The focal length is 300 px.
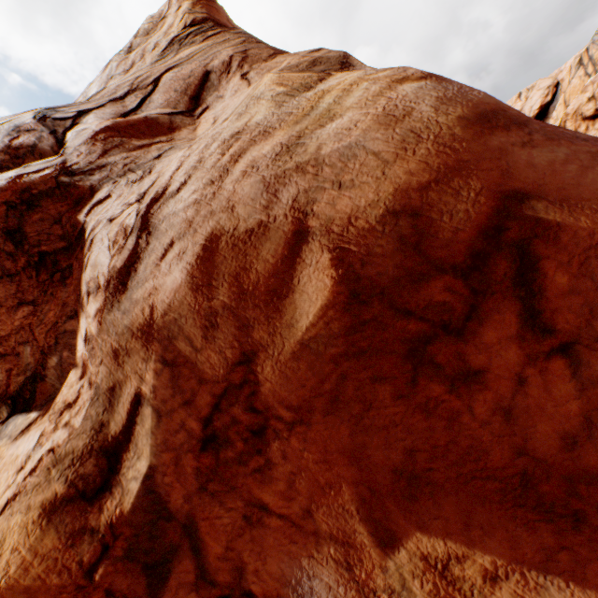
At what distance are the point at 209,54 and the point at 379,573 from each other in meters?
13.2

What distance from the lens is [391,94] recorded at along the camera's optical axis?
12.6 ft

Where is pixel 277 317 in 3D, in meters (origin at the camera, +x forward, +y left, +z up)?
(3.70, 0.27, -0.23)

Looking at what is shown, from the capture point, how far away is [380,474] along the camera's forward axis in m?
3.57

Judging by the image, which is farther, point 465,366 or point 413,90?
point 413,90

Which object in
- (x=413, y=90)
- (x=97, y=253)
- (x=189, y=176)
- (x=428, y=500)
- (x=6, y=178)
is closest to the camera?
(x=428, y=500)

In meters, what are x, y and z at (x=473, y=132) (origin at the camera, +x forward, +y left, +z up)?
(3.30, -1.93, 1.84)

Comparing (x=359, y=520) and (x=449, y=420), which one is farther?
(x=359, y=520)

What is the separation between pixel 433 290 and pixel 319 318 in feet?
4.14

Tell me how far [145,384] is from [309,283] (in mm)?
2997

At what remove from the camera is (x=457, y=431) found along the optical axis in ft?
10.7

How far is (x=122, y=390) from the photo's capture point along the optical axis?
484cm

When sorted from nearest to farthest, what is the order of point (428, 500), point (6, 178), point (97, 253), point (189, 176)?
point (428, 500) < point (189, 176) < point (97, 253) < point (6, 178)

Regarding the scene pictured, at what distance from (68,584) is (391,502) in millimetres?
4327

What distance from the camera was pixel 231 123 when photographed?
17.6ft

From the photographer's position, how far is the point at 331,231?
11.4ft

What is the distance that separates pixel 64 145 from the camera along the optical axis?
8.40 meters

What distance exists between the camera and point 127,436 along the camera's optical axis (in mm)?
4652

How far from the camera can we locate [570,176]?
305 cm

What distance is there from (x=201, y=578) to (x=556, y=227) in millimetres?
5920

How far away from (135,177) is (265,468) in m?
6.39

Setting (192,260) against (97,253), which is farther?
(97,253)

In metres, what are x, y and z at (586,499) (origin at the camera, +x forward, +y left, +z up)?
(2.97, -2.85, -1.99)
